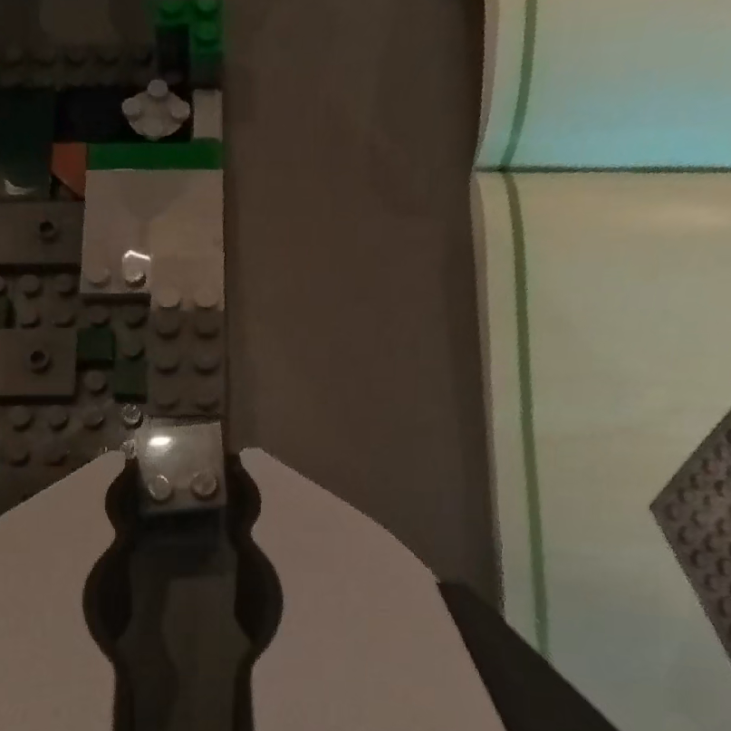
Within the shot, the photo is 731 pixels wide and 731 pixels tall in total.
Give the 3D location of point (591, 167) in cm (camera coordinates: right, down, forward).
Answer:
(4.7, -4.2, 20.1)

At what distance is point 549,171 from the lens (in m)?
0.199

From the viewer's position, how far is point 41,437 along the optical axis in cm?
14.6

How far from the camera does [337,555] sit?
9.8cm

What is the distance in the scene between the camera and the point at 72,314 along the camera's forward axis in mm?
158

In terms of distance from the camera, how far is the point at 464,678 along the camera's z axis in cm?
8.1

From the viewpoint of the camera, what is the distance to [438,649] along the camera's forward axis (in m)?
0.084

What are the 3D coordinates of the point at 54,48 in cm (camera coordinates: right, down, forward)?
(-8.1, -7.9, 19.0)

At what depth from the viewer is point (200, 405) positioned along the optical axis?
5.98 inches

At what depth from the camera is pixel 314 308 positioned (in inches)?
6.92

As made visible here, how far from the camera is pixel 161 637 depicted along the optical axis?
0.450 feet

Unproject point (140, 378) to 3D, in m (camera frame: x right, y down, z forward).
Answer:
(-0.050, 0.003, 0.154)
